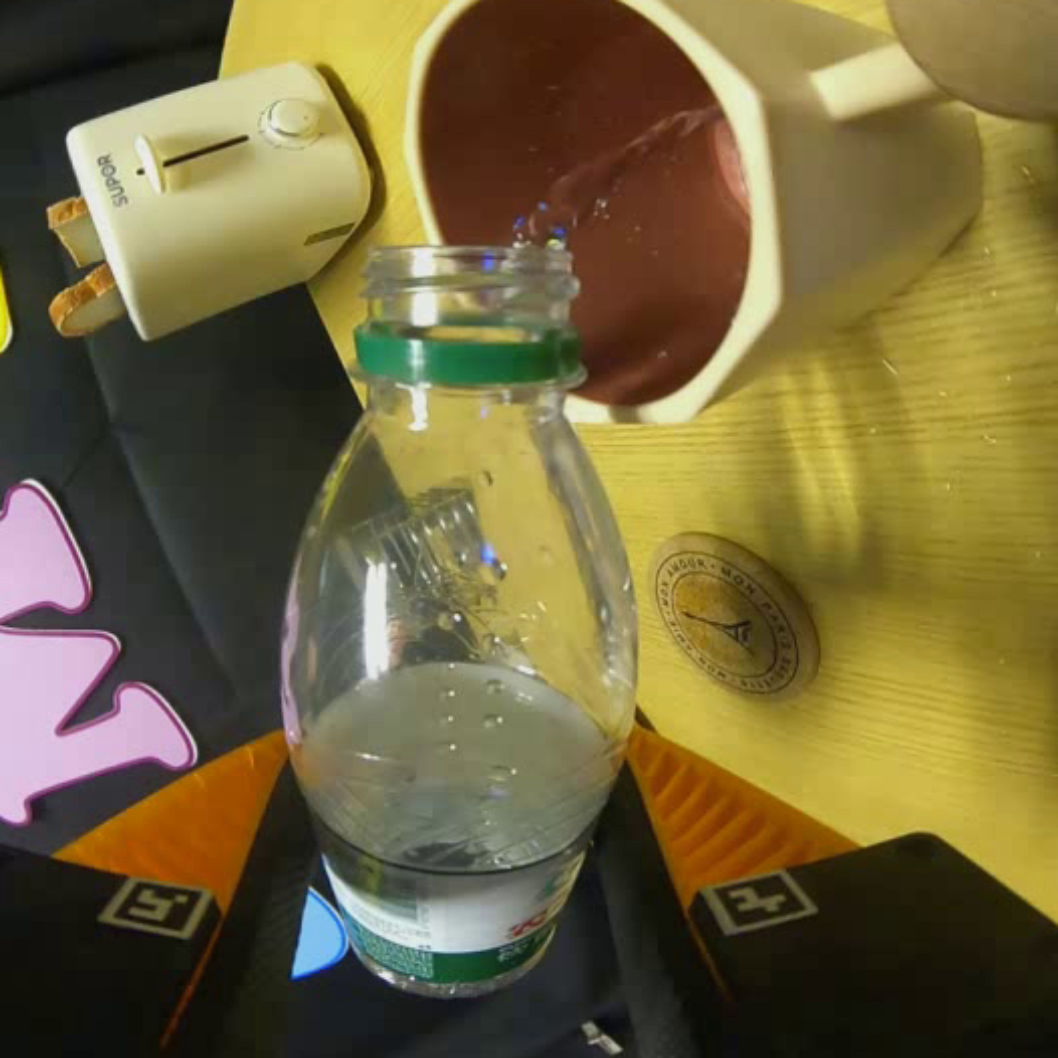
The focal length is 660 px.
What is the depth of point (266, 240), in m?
0.331
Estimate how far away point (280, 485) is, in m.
0.620
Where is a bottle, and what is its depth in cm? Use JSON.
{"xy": [461, 592], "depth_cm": 8.7}
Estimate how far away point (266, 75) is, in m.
0.301
